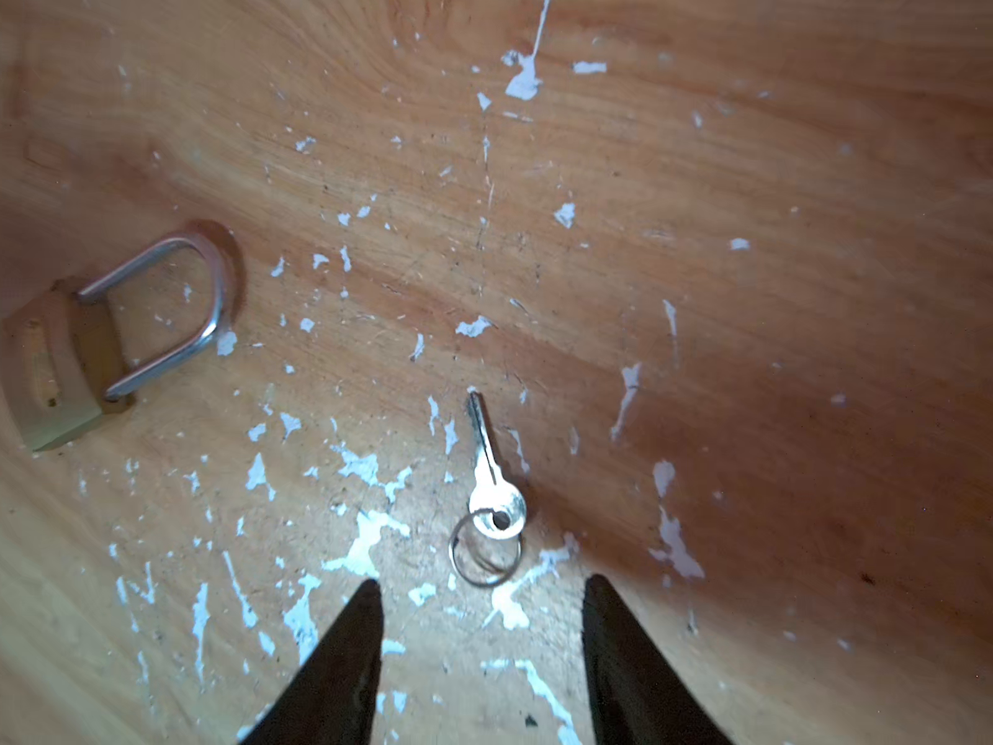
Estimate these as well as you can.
### With columns numbered from the right edge, is the column shift that would bring the brass padlock to the centre positive or negative?
Negative.

### If you crop this photo from the bottom edge upward, is the small key near (x=496, y=495) the last of the two to be cut away, compared with the brass padlock?
No.

### If you push the brass padlock toward the centre of the photo, on which side of it are you, left or right?
Left.

